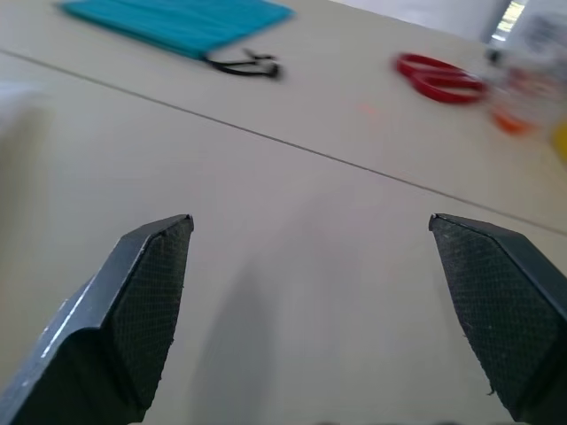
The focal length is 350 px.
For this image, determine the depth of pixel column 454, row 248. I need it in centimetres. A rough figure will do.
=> 9 centimetres.
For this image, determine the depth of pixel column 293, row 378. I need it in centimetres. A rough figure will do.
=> 11 centimetres.
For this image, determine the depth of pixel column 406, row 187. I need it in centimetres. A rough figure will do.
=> 21 centimetres.
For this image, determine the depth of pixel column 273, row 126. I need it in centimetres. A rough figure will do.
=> 23 centimetres.
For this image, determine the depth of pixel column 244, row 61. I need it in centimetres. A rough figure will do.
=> 29 centimetres.
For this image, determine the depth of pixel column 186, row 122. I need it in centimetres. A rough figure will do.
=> 21 centimetres.
